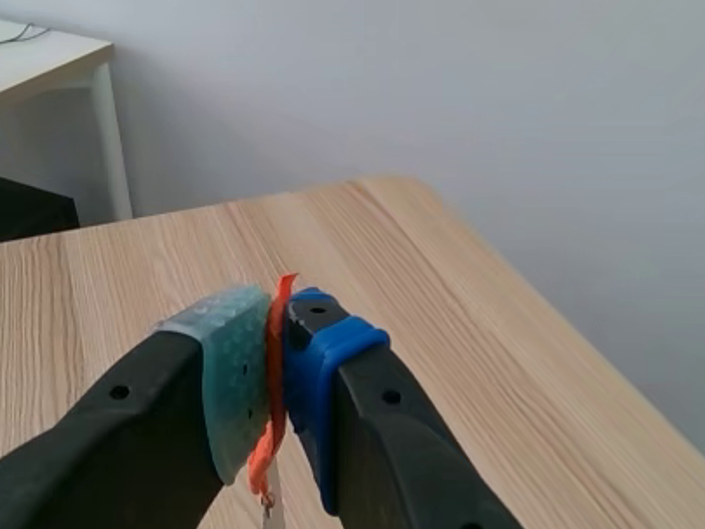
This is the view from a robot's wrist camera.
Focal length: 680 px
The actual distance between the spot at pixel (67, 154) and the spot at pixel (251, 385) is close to 1.25 metres.
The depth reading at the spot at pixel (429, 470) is 0.07 metres.
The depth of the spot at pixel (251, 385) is 0.12 metres.
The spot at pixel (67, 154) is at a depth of 1.24 metres.
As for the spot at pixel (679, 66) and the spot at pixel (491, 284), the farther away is the spot at pixel (679, 66).
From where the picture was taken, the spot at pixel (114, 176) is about 1.22 metres away.
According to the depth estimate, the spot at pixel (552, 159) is 0.93 metres from the camera.
